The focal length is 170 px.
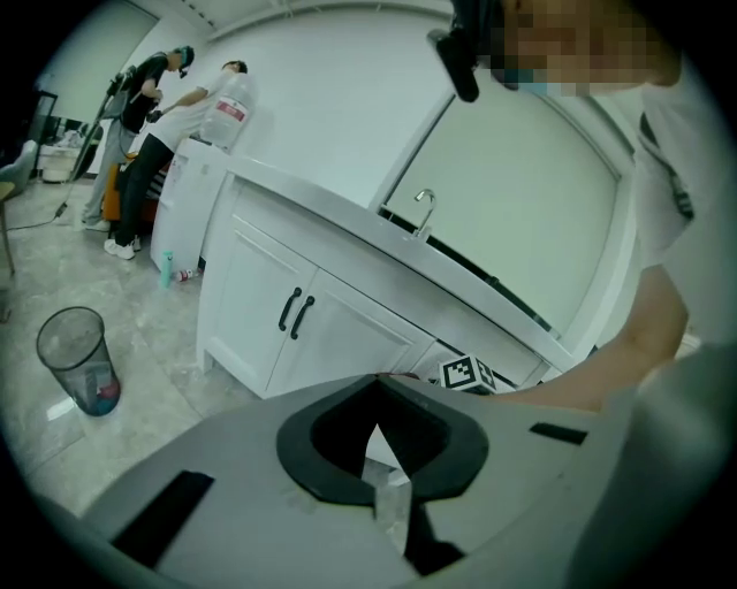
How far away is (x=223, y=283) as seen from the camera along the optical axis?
0.41 meters

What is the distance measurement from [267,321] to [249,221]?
25.9cm

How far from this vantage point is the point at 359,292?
0.36m

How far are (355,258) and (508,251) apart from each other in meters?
0.98

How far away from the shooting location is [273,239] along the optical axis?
0.36 m

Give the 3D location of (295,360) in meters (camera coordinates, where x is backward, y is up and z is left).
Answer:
(-0.420, -0.182, 0.202)

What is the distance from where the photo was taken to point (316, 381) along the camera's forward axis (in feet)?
1.39

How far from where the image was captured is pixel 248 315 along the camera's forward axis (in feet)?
1.38

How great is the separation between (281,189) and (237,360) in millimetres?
536

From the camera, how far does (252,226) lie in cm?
36.2

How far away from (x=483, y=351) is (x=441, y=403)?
356 millimetres

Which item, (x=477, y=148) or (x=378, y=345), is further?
(x=477, y=148)

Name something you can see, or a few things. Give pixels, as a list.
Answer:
- large bottle (229,106)

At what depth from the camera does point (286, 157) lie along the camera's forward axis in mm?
763

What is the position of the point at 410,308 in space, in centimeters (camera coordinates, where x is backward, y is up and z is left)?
(-34.9, -3.5, -7.9)

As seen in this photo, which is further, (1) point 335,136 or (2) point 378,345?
(1) point 335,136

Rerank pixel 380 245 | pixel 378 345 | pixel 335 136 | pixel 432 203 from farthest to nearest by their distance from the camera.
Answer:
pixel 335 136, pixel 432 203, pixel 378 345, pixel 380 245

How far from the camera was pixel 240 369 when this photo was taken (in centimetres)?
47.7
